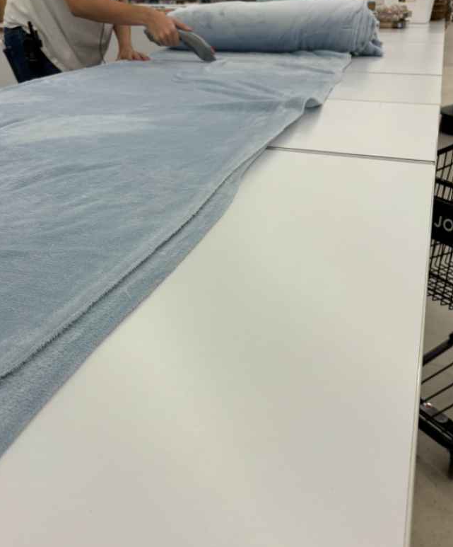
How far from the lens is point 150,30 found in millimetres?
1840

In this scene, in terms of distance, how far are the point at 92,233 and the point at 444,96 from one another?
4222 mm

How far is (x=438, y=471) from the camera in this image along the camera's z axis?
46.4 inches

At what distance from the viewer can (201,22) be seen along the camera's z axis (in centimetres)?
204

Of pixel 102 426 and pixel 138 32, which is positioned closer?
pixel 102 426

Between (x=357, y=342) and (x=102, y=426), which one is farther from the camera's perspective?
(x=357, y=342)

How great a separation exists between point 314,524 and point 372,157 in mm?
734

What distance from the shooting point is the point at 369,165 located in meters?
0.87

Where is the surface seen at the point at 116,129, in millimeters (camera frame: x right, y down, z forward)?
(-229, -299, 1033)

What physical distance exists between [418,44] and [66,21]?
59.8 inches

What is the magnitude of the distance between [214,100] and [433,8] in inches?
104

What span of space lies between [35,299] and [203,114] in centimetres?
76

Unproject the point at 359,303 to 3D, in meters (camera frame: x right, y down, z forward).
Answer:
(0.13, 0.03, 0.50)

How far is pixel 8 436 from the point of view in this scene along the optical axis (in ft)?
1.17

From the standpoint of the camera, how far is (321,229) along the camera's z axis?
2.13 ft

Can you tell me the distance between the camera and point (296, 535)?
0.98ft

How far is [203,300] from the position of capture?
51cm

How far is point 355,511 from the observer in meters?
0.31

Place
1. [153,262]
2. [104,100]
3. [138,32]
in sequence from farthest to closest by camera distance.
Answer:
[138,32] → [104,100] → [153,262]

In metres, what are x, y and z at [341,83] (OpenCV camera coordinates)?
(0.35, -0.57, 1.53)

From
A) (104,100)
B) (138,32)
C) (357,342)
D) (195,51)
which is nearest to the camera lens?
(357,342)

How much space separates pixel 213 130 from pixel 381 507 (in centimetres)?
83

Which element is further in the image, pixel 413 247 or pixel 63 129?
pixel 63 129
